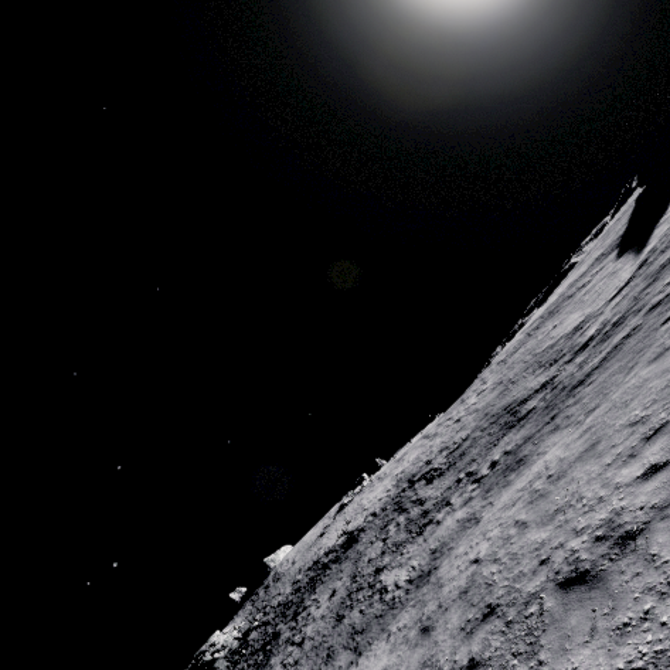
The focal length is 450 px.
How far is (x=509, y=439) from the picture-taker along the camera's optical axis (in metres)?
18.1

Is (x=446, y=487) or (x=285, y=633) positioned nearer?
(x=446, y=487)

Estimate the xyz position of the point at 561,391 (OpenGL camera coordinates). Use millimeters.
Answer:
(7790, -2035, -15917)

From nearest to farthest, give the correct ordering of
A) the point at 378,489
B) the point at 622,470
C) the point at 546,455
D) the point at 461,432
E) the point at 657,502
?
the point at 657,502
the point at 622,470
the point at 546,455
the point at 461,432
the point at 378,489

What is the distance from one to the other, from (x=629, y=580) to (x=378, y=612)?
13696 mm

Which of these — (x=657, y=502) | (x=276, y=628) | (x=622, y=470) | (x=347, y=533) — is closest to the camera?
(x=657, y=502)

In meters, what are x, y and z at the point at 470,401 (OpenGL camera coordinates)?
(10.58, -5.37, -35.65)

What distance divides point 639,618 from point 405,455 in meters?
44.1

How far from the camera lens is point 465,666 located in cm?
717

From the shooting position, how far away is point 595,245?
5117cm

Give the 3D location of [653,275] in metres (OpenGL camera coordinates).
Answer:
(10.80, 1.92, -16.12)

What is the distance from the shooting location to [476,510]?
14996mm

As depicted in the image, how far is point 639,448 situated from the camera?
7488 millimetres

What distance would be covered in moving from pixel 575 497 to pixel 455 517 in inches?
366

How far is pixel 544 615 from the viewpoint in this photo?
6.18 m

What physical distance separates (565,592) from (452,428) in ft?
89.9

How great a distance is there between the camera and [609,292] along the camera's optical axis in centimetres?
2332

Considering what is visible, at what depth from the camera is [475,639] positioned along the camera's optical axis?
7.55m

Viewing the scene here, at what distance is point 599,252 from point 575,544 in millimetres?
38948

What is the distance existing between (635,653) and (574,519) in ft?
11.8

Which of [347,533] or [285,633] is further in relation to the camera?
[347,533]

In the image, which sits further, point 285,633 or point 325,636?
point 285,633

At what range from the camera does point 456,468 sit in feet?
76.6
